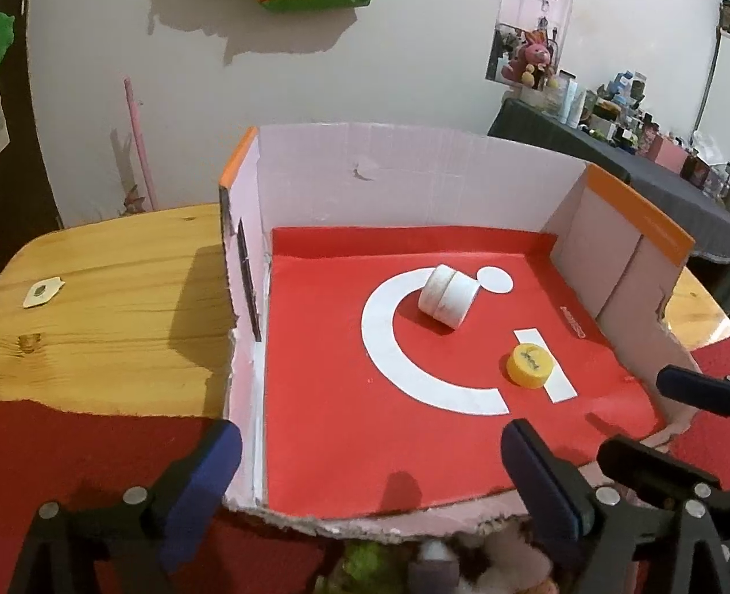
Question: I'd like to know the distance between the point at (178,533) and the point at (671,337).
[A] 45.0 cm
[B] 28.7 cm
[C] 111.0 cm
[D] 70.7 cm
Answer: B

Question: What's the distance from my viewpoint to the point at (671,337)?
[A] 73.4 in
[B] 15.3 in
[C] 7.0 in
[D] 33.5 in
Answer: C

